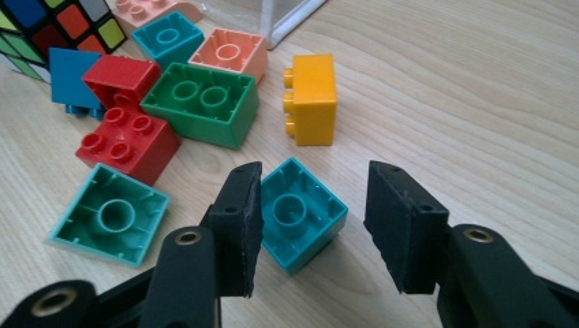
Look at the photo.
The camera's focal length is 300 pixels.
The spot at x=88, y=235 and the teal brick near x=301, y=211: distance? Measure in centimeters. They're about 8.4 cm apart.
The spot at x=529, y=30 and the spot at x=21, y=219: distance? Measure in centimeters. They're about 30.6 cm apart.
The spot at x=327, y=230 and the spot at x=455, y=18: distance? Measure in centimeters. They're about 18.0 cm apart.
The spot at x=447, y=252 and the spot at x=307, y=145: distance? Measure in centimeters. They're about 9.4 cm apart.
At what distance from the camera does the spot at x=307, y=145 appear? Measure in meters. I'd estimate 0.152 m.
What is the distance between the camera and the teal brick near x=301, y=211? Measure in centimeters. Around 11.8 cm.
